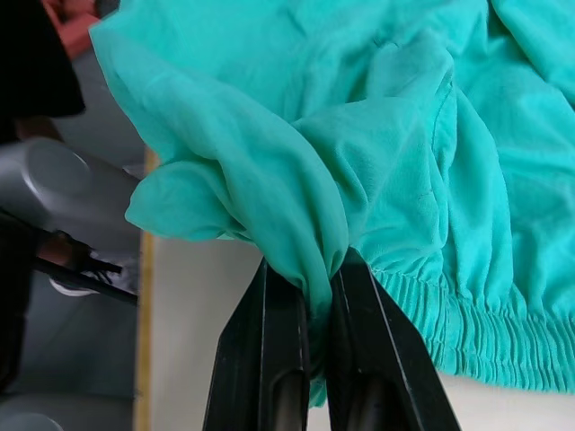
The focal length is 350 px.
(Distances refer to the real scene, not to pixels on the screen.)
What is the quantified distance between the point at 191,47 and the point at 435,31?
10.4 cm

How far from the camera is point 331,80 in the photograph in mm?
137

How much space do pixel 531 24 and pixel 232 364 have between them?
0.208 meters

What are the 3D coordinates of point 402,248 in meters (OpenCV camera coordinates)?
(0.036, 0.011, 0.110)

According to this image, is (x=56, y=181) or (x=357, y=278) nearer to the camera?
(x=357, y=278)

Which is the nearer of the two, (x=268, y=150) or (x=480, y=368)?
(x=268, y=150)

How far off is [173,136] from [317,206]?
0.041 metres

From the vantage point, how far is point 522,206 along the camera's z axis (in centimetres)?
14.0

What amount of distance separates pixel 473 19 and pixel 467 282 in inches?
5.00

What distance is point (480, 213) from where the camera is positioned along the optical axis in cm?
12.5

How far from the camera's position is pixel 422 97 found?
124 mm

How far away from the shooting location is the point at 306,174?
0.070 m

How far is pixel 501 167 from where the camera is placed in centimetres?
14.5

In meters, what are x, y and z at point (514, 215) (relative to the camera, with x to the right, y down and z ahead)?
(0.091, 0.001, 0.139)

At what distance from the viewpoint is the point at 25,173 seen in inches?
13.77

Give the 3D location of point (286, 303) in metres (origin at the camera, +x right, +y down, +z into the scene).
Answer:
(0.000, 0.016, 0.064)

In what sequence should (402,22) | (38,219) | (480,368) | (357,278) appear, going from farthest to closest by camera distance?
(38,219), (402,22), (480,368), (357,278)

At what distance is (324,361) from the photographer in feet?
0.230

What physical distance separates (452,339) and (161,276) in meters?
0.124

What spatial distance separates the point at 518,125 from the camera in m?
0.150

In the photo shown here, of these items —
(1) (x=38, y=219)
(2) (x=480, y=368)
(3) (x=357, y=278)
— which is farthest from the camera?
(1) (x=38, y=219)

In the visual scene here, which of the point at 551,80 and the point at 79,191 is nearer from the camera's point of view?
the point at 551,80

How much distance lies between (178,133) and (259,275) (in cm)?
3.9
